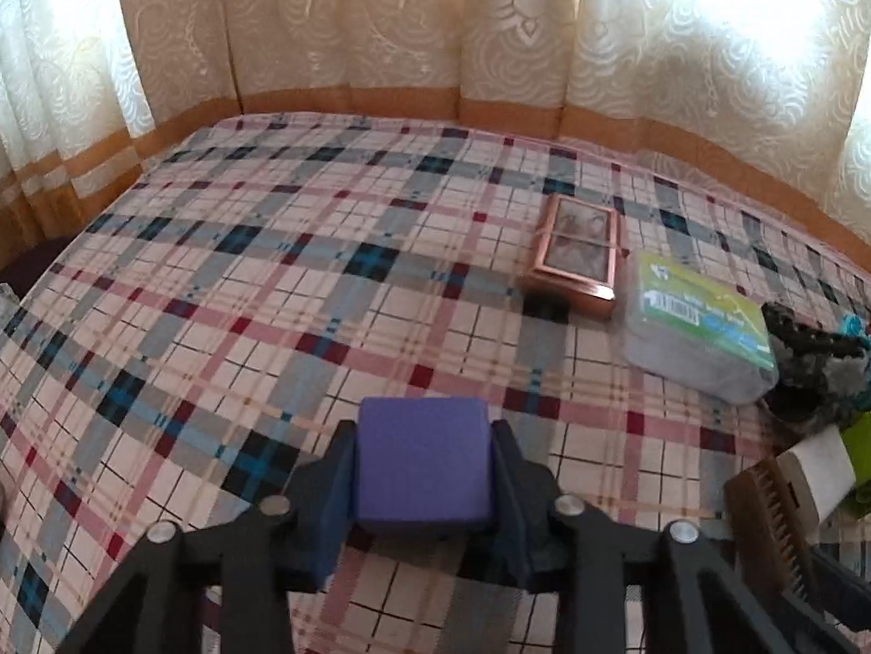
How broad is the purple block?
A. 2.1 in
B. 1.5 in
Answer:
B.
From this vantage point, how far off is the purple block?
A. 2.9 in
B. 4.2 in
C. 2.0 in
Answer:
B.
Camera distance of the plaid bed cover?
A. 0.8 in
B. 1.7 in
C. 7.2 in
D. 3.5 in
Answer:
C.
